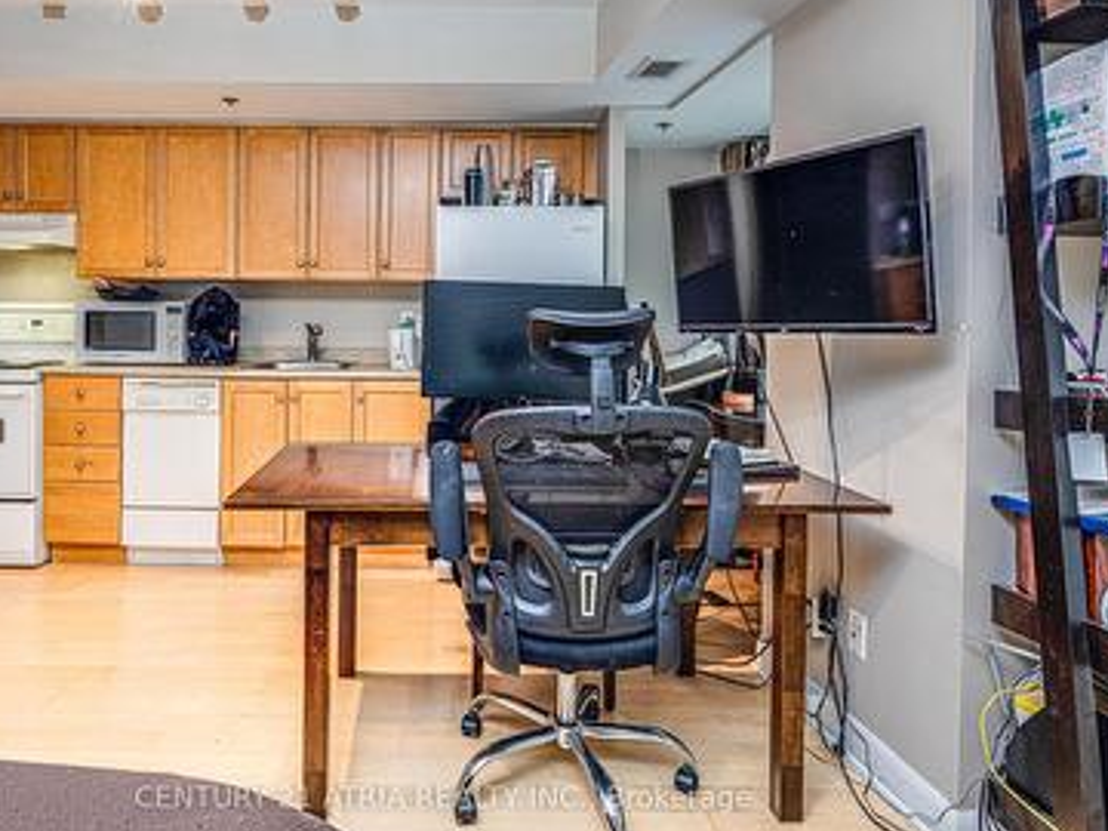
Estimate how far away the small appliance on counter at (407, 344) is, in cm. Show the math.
Opposite edges: (406, 310), (404, 371)
Real size ≈ 32.0 cm
Size in the image = √((406 - 404)² + (371 - 310)²) = 61 px
Focal length ≈ 870 px
Distance = focal length × real size / size in the image = 870 × 32.0 / 61 = 456.4 cm
